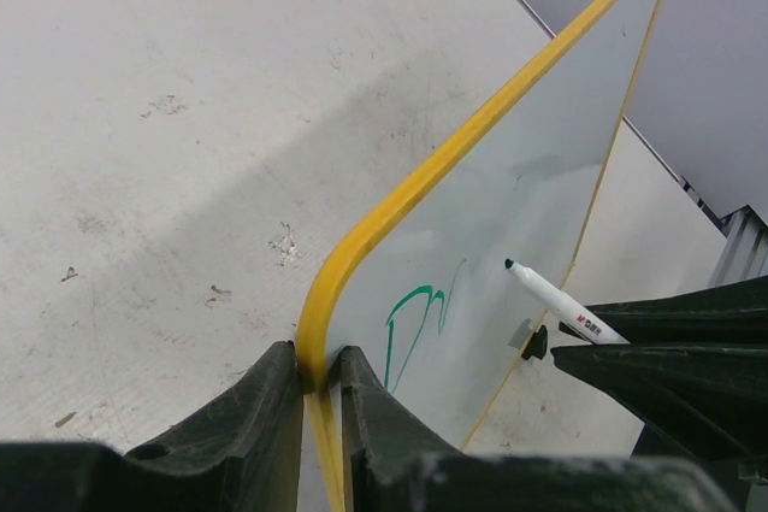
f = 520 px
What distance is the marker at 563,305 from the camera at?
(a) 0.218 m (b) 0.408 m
(a) 0.218 m
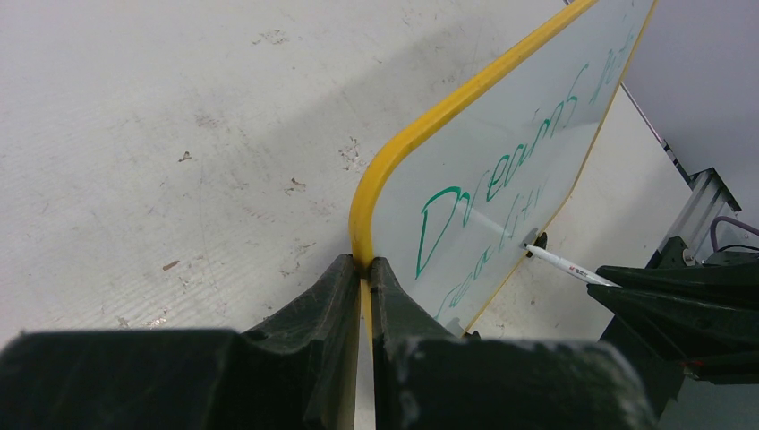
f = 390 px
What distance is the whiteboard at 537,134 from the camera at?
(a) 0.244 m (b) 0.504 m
(a) 0.244 m
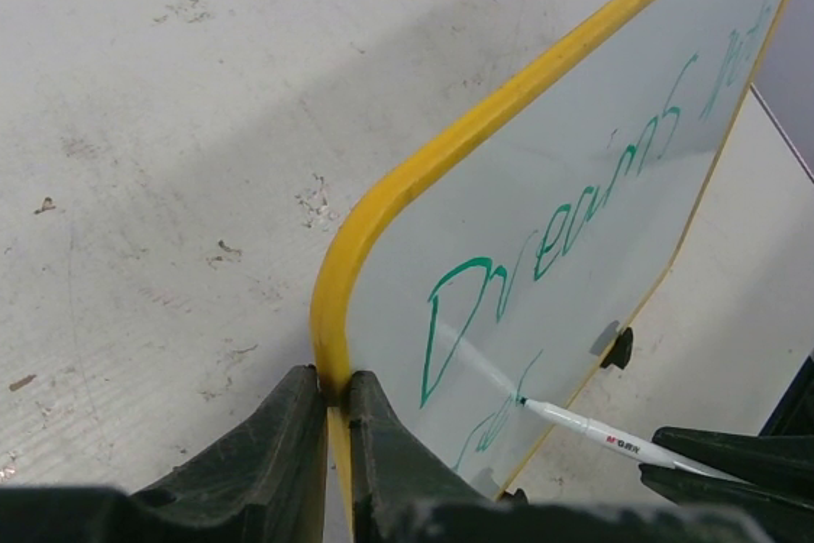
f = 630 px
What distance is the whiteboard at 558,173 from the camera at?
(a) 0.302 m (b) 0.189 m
(b) 0.189 m
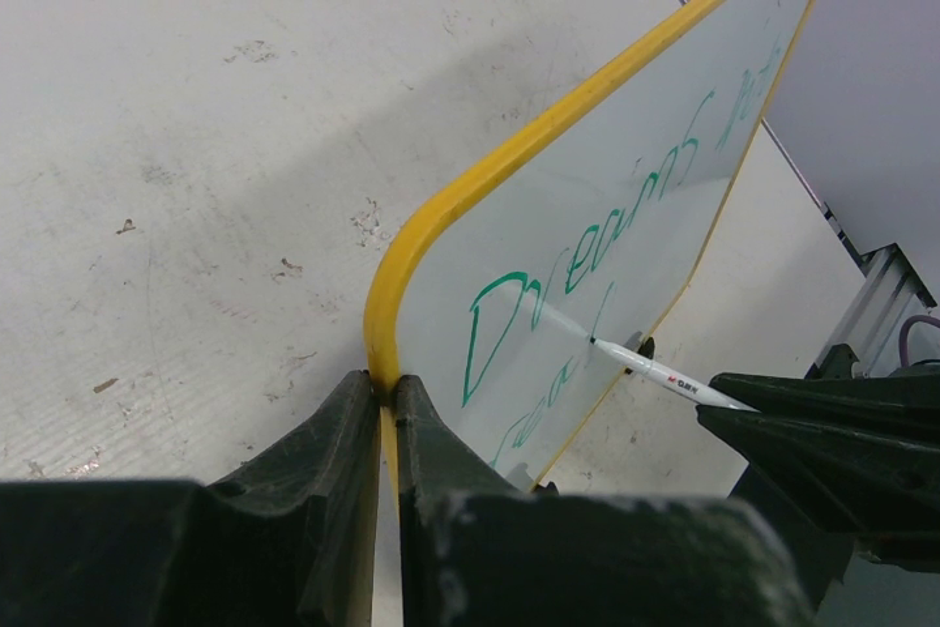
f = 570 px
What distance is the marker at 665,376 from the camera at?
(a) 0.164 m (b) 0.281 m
(b) 0.281 m
